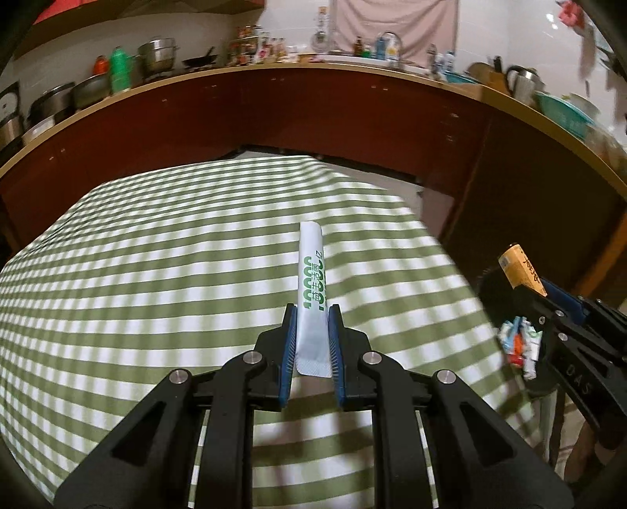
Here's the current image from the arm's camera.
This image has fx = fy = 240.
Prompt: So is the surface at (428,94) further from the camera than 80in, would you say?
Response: No.

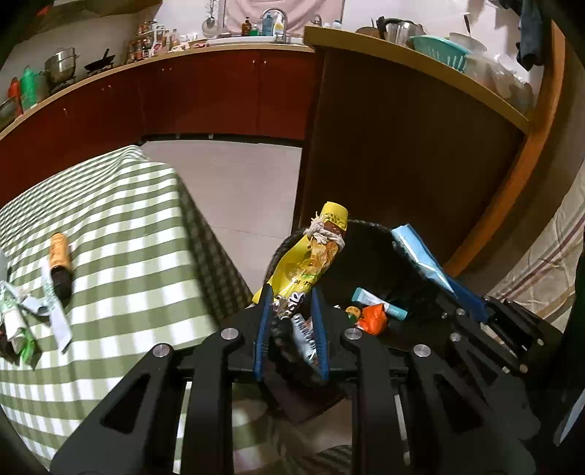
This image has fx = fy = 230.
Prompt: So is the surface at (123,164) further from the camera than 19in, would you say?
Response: No.

